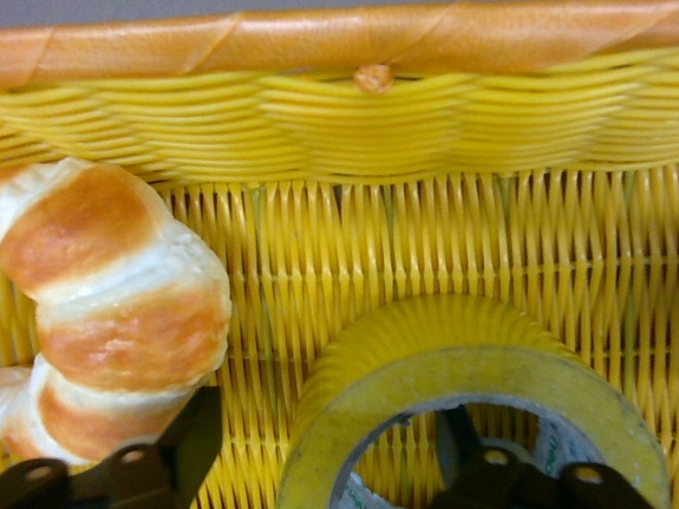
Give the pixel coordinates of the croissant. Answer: (103,315)
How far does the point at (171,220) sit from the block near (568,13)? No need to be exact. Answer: The camera can't see the block from here.
